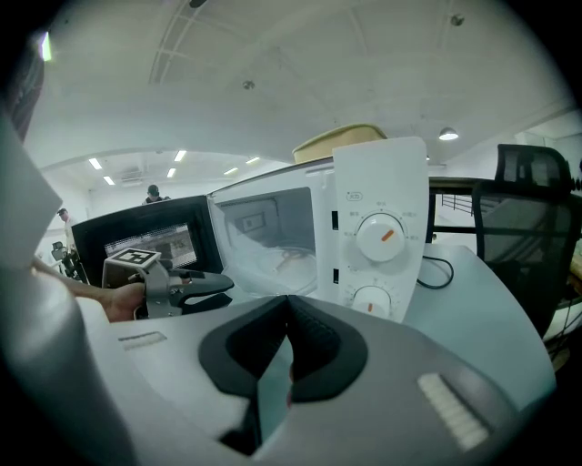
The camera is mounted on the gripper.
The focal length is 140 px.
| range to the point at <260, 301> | 0.089 meters |
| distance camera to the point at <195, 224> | 0.335 meters |
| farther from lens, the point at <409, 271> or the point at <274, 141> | the point at <274, 141> |
